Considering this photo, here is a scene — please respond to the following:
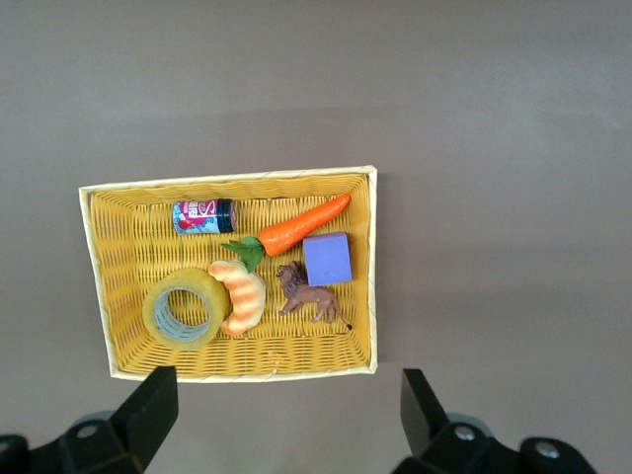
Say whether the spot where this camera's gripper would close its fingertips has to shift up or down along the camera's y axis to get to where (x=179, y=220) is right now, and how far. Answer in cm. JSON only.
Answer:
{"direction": "up", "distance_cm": 8.4}

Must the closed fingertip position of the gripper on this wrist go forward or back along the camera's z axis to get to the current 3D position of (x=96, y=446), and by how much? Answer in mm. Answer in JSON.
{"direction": "back", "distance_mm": 65}

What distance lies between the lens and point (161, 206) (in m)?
0.561

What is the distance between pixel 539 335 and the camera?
23.62 inches

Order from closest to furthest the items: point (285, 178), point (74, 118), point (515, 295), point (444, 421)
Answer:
point (444, 421) → point (285, 178) → point (74, 118) → point (515, 295)

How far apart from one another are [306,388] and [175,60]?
0.530m

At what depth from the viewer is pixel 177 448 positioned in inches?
25.22

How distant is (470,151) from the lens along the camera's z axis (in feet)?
1.802

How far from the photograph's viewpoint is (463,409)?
624mm

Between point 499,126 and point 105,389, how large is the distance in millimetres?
736

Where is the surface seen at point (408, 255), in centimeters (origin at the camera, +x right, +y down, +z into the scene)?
(13.5, 2.5, 57.7)

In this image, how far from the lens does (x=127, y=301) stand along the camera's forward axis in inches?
22.57

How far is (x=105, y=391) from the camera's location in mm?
621

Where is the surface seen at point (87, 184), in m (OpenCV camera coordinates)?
(-0.341, -0.080, 0.559)

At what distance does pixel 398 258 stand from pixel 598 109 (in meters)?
0.353

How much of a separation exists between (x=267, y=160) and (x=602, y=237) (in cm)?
51.6

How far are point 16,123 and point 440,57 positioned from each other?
0.609m

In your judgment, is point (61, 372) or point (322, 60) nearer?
point (322, 60)

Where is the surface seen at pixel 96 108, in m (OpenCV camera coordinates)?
(-0.316, -0.185, 0.538)

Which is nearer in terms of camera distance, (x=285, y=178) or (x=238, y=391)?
(x=285, y=178)

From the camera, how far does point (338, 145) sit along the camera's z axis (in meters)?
0.548

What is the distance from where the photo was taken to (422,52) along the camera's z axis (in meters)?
0.525

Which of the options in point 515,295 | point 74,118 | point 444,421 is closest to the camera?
point 444,421

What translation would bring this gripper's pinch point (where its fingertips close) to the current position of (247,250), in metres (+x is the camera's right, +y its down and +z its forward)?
(-0.088, -0.043, 0.368)

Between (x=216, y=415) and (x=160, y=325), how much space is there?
19.4cm

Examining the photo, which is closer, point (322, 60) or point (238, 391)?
point (322, 60)

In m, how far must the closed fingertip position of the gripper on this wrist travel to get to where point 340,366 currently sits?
0.406
